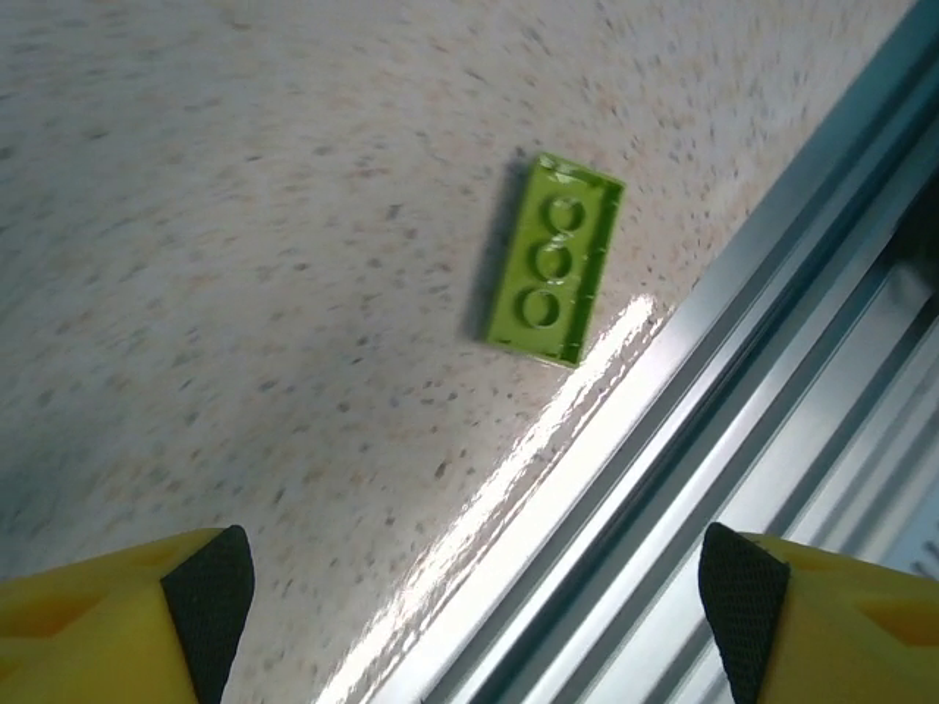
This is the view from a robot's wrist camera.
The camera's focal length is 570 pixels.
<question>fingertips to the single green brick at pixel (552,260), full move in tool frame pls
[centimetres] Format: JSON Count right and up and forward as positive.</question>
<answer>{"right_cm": 2.4, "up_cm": 1.4, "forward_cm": 11.3}</answer>
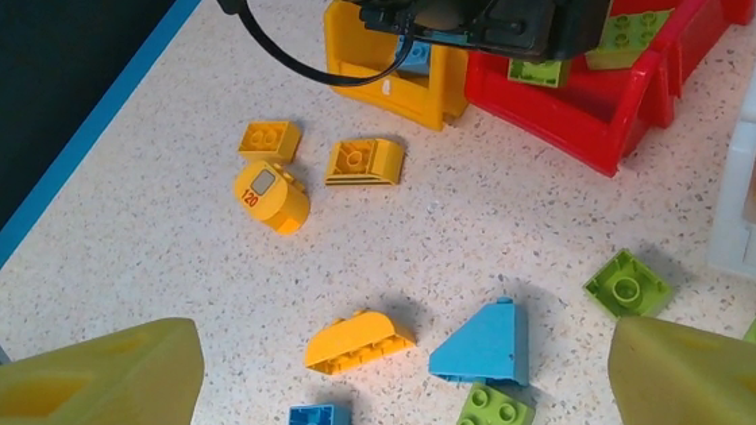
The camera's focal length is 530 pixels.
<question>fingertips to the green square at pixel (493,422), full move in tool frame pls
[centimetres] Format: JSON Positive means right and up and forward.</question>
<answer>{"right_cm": 4.9, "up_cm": -17.6, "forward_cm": 11.3}</answer>
